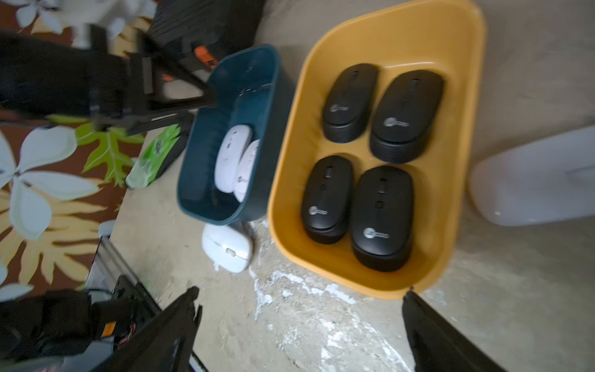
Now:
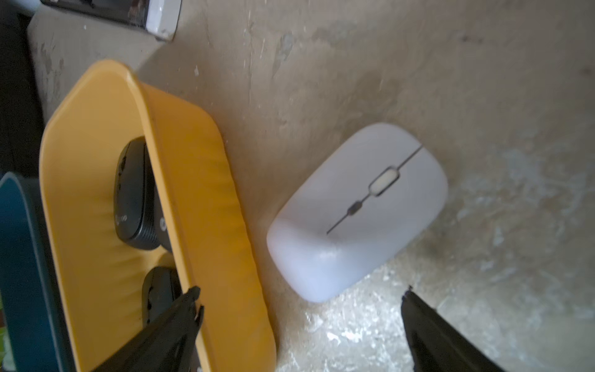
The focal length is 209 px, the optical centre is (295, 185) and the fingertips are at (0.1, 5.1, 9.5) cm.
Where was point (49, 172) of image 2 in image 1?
[314, 55]
